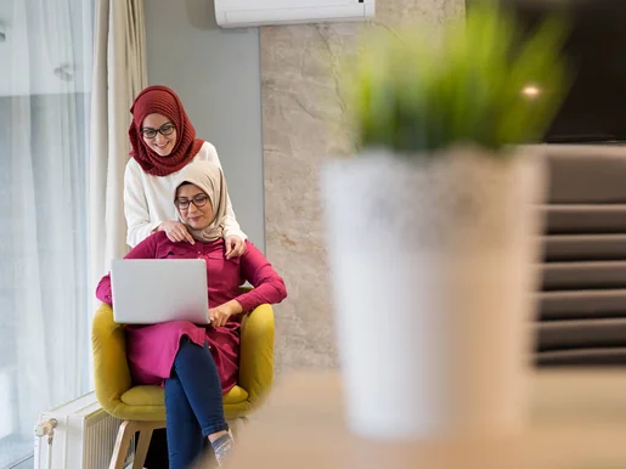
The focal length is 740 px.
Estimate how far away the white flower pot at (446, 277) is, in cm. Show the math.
Edge pixels: (446, 152), (446, 436)
Real size ≈ 13.9 cm
Size in pixels = 436 − 152 = 284 px
Depth = focal length × real size / size in pixels = 740 × 13.9 / 284 = 36.2 cm
